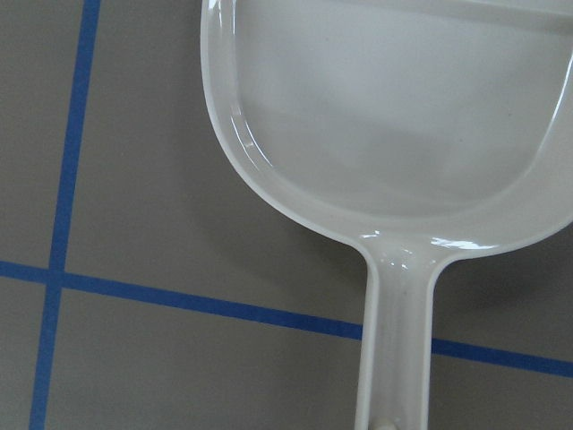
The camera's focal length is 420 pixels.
Input: Compared with the spot at (389, 320), is the spot at (112, 259) farther from the camera? Yes or no?
Output: yes
Input: Could you tell me how far apart the spot at (389, 320) and the spot at (461, 207) really are?
Output: 10.1 centimeters
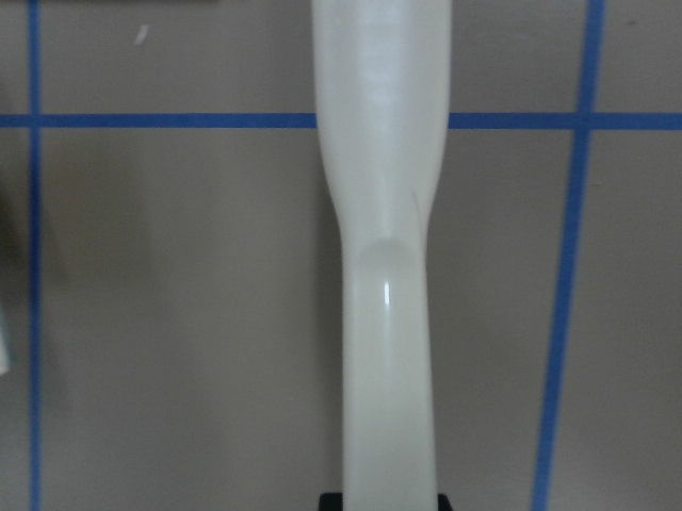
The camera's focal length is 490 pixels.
Input: Could you tell me how far apart the spot at (586, 367) and the spot at (293, 260) really are?
Output: 20.4 centimeters
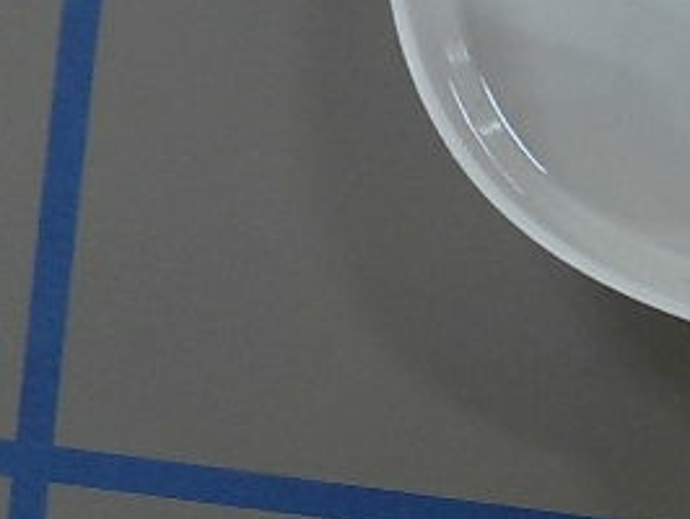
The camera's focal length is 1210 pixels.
Input: Could you tell me how far apart the spot at (312, 11) and the spot at (258, 120) really are?
Output: 3.1 centimeters
